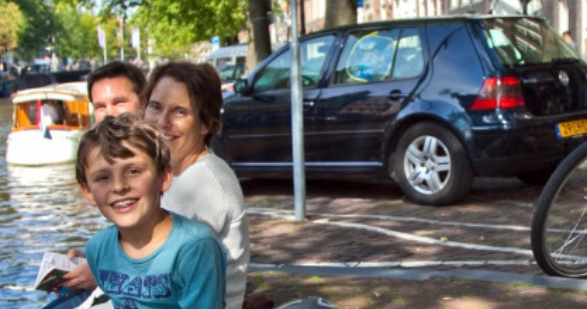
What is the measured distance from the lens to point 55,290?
14.6 feet

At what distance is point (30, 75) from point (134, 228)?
231 feet

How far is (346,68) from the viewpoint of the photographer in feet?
33.8

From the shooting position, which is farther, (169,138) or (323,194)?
(323,194)

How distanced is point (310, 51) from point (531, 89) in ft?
8.39

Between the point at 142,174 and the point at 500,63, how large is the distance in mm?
6165

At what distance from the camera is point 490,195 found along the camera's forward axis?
9.87m

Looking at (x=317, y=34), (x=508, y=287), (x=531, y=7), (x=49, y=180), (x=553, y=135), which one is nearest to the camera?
(x=508, y=287)

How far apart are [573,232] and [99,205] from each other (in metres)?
2.91

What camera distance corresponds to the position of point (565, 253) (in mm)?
5612

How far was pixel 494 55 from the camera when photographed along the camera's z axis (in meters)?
9.18

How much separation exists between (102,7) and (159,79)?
3703 cm

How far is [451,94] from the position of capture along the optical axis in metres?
9.28

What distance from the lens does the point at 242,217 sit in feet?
13.8

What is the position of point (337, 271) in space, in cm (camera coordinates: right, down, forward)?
(26, 70, 640)

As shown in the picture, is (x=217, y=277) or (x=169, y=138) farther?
(x=169, y=138)

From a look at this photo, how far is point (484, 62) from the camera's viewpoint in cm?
916

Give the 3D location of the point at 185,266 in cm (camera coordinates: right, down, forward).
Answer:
(-34, 35, 341)

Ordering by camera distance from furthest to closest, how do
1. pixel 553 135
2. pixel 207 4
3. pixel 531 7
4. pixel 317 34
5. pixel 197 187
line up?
1. pixel 207 4
2. pixel 531 7
3. pixel 317 34
4. pixel 553 135
5. pixel 197 187

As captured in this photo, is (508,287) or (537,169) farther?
(537,169)

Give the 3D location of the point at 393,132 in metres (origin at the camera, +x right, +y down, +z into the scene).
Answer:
(0.92, -0.20, 9.76)

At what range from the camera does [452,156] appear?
924 cm

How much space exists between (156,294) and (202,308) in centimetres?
15
